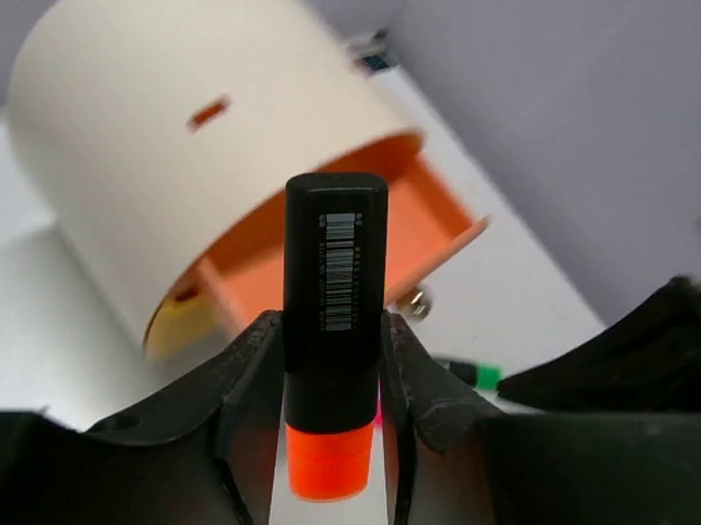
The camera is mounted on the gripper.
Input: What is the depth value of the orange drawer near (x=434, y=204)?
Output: About 395 millimetres from the camera.
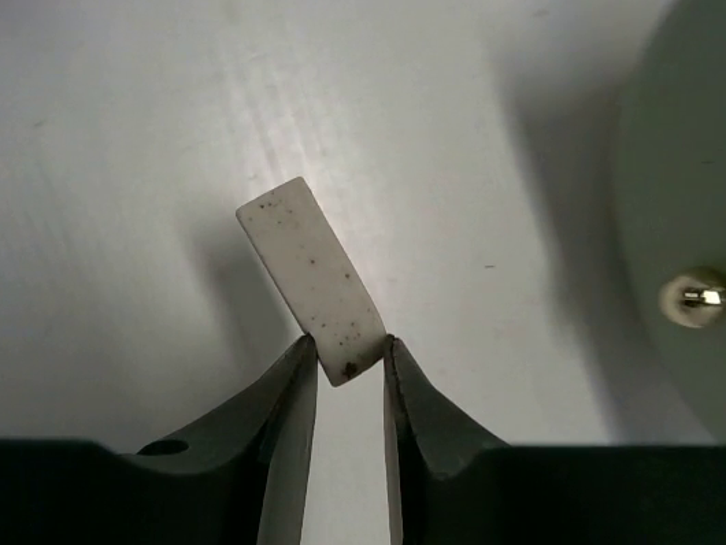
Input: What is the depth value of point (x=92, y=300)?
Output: About 185 millimetres from the camera.
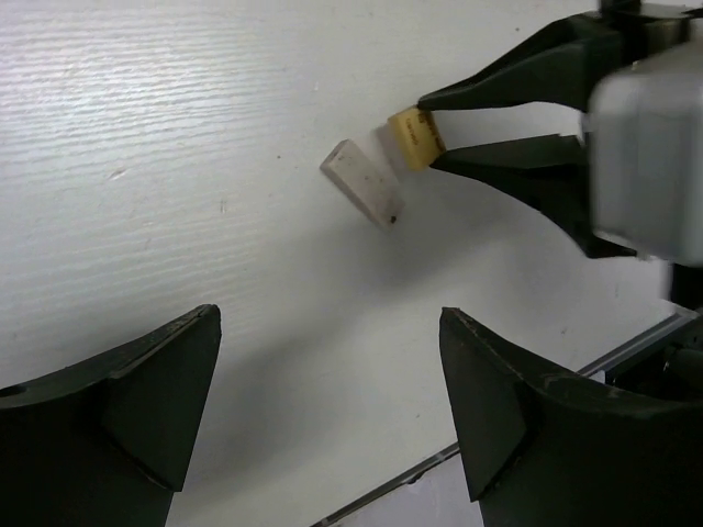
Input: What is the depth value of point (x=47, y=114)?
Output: About 178 millimetres from the camera.
